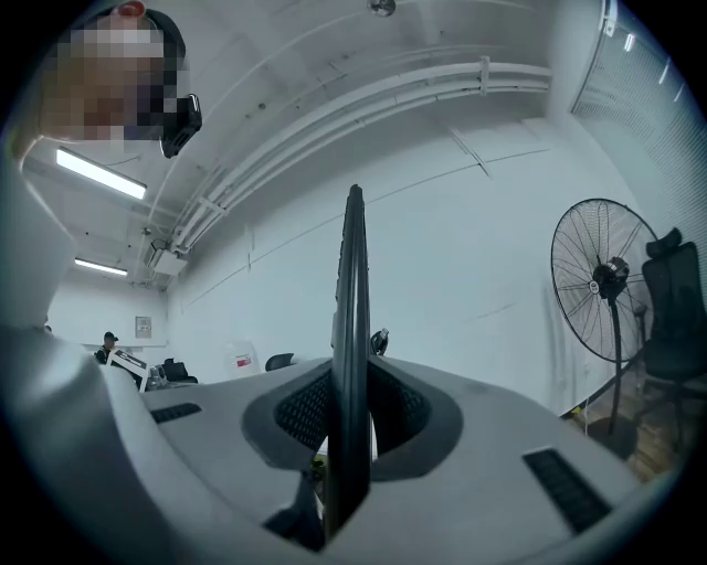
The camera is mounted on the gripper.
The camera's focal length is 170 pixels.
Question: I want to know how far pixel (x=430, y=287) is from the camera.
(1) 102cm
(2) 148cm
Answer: (1)

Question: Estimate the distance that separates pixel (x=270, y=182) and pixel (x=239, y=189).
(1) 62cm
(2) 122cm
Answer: (1)

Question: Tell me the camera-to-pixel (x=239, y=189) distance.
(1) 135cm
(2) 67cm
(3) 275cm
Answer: (1)

